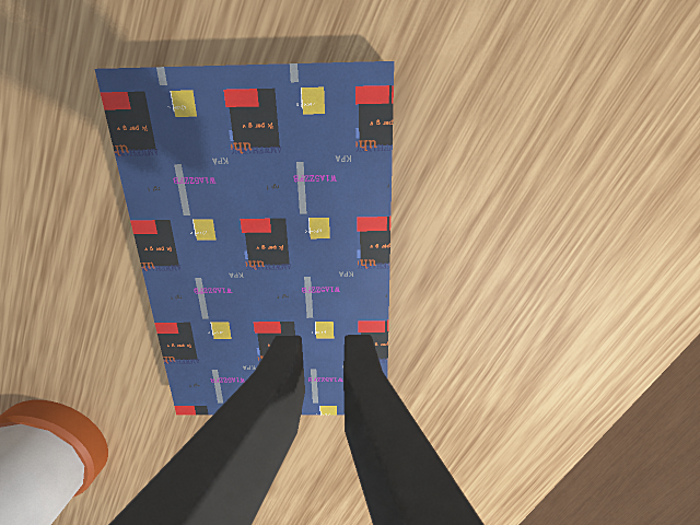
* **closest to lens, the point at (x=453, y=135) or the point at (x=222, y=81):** the point at (x=222, y=81)
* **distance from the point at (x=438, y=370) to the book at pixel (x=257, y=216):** 0.173 metres
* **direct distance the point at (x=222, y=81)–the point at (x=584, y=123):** 0.204 metres
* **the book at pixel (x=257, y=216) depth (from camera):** 0.203 metres
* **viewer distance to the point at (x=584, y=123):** 0.203 metres
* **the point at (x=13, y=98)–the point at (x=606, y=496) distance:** 2.042 metres
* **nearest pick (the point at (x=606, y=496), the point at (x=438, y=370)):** the point at (x=438, y=370)
